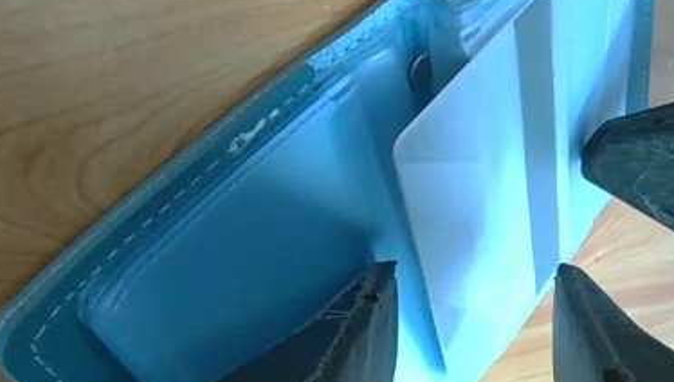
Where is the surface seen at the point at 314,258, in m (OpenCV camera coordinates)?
(-0.003, 0.011, 0.135)

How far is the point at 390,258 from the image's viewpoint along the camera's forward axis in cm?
15.0

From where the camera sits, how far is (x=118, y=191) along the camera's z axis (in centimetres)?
11.1

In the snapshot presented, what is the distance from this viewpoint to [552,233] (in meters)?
0.182

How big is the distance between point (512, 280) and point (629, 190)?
0.035 m

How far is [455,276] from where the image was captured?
15.8cm

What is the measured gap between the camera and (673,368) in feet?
0.292

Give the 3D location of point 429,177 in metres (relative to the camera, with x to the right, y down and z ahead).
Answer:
(0.017, -0.002, 0.138)

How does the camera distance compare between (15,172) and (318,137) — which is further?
(318,137)

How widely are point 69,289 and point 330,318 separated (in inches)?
1.35

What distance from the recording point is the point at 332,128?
127 millimetres

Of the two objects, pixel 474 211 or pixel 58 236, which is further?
pixel 474 211

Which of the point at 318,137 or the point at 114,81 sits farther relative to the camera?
the point at 318,137

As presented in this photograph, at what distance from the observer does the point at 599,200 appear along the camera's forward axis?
20.3cm

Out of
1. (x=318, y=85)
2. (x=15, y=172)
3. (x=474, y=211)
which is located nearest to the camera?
(x=15, y=172)

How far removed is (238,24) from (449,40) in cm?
3.7

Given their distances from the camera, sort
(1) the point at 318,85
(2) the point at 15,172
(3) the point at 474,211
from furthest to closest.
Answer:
(3) the point at 474,211, (1) the point at 318,85, (2) the point at 15,172

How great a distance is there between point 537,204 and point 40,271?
105 mm

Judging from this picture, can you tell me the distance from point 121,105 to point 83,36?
0.010 metres

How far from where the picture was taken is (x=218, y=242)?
0.388ft

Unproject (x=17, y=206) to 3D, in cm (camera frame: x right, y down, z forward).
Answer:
(-3.8, 0.2, 10.2)

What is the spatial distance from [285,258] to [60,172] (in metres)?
0.038

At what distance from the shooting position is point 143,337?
0.373 feet
